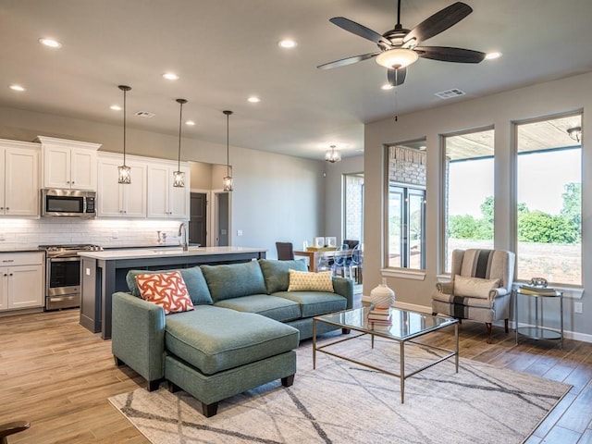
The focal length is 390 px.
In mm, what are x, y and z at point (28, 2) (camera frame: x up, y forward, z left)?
(1662, 2914, 2025)

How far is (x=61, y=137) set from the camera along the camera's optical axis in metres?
5.96

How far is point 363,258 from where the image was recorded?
6.40m

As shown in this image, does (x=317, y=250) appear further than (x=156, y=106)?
Yes

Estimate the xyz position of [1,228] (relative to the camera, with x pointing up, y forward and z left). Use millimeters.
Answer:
(-86, 5527, 4227)

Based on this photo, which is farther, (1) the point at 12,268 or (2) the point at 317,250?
(2) the point at 317,250

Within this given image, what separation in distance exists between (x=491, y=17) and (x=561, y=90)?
1.98 meters

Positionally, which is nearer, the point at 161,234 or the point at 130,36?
the point at 130,36

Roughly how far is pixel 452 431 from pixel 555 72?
12.9 ft

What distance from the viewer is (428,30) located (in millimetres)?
2486

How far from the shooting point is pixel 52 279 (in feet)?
18.0

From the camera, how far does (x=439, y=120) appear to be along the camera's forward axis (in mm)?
5516

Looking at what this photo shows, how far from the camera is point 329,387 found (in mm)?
3008

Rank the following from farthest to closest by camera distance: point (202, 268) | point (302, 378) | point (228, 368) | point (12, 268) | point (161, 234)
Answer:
point (161, 234)
point (12, 268)
point (202, 268)
point (302, 378)
point (228, 368)

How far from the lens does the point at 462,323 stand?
509 centimetres

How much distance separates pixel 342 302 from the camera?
441cm

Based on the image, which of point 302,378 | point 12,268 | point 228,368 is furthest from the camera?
point 12,268

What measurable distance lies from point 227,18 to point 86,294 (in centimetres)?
352

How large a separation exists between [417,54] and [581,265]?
3.33 metres

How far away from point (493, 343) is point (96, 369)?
3.97 metres

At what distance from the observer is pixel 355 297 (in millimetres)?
6797

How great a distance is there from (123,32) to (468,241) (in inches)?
189

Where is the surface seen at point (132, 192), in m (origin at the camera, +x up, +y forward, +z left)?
(0.49, 6.52, 2.76)
